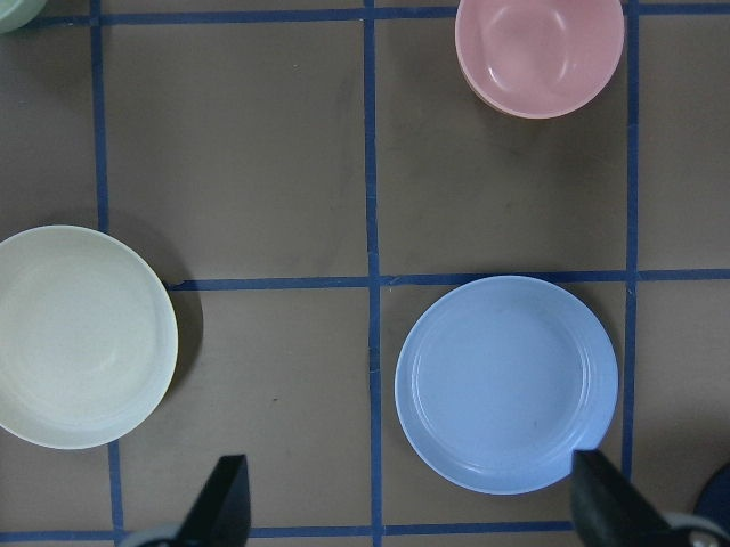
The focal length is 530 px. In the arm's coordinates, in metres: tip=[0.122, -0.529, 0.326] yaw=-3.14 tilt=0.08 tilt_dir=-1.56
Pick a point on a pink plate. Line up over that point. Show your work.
Pink plate: at (536, 57)
Going straight down, the gripper lands at: (382, 330)
Error right in the picture: about 0.141 m
Error up in the picture: about 0.245 m
Picture right, in the arm's axes = (cos(yaw), sin(yaw)) = (cos(-3.14), sin(-3.14)) = (-1.000, -0.002)
Picture up, in the arm's axes = (-sin(yaw), cos(yaw)) = (0.002, -1.000)
Move = error right * picture right + error up * picture up = 0.141 * (-1.000, -0.002) + 0.245 * (0.002, -1.000) = (-0.141, -0.245) m
Target = tip + move = (0.122, -0.529) + (-0.141, -0.245) = (-0.019, -0.774) m
Length of the move = sqrt((-0.141)^2 + (-0.245)^2) = 0.283 m
Already lined up (within 0.02 m)? 0.283 >= 0.02, so no
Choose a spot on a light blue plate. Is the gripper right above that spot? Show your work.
Light blue plate: at (508, 370)
Going straight down, the gripper lands at: (382, 330)
Error right in the picture: about 0.116 m
Error up in the picture: about -0.039 m
Picture right, in the arm's axes = (cos(yaw), sin(yaw)) = (cos(-3.14), sin(-3.14)) = (-1.000, -0.002)
Picture up, in the arm's axes = (-sin(yaw), cos(yaw)) = (0.002, -1.000)
Move = error right * picture right + error up * picture up = 0.116 * (-1.000, -0.002) + (-0.039) * (0.002, -1.000) = (-0.116, 0.039) m
Target = tip + move = (0.122, -0.529) + (-0.116, 0.039) = (0.006, -0.490) m
Length of the move = sqrt((-0.116)^2 + 0.039^2) = 0.122 m
Lined up (within 0.02 m)? 0.122 >= 0.02, so no
